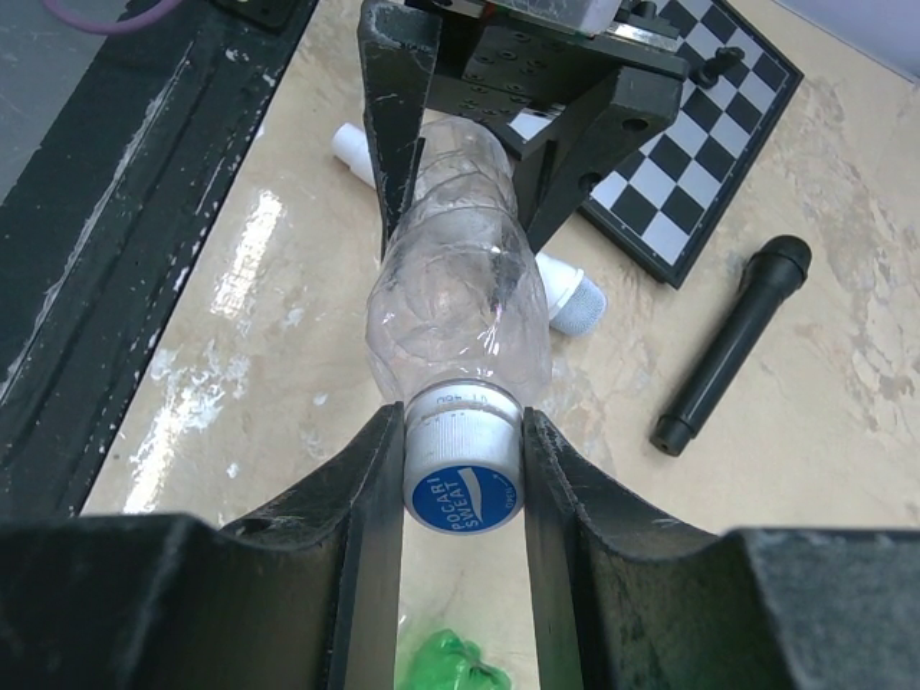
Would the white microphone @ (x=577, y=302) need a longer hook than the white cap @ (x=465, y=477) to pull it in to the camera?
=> yes
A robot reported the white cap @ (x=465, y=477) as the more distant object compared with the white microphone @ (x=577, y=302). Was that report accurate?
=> no
